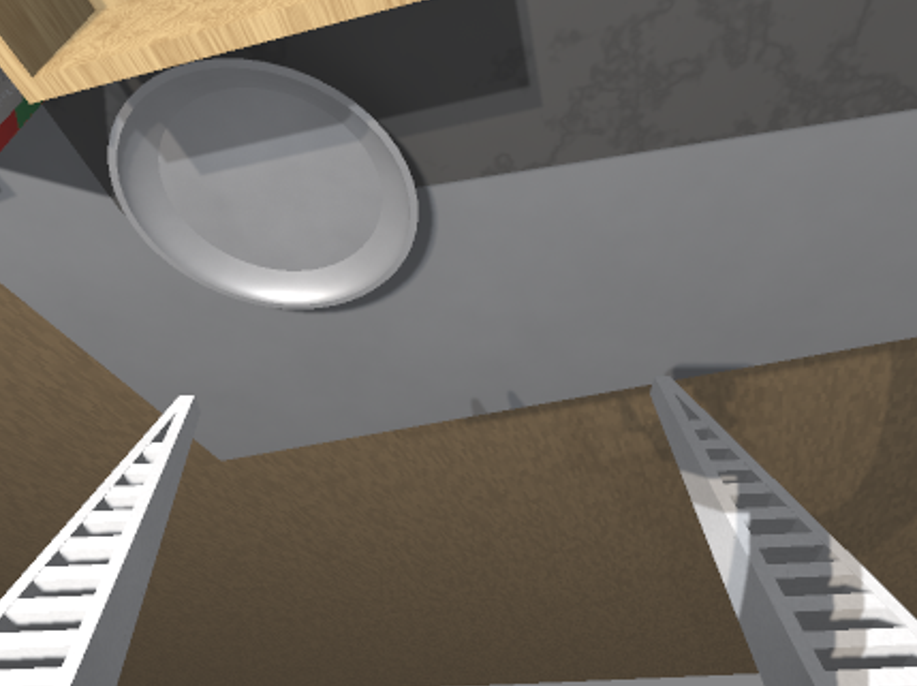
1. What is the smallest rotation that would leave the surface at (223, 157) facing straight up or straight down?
About 0 deg
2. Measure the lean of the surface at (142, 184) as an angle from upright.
About 56 deg
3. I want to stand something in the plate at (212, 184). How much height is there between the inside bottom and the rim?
About 13 millimetres
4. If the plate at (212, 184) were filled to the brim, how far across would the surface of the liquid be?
About 147 millimetres
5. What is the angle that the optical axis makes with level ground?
About 40 deg
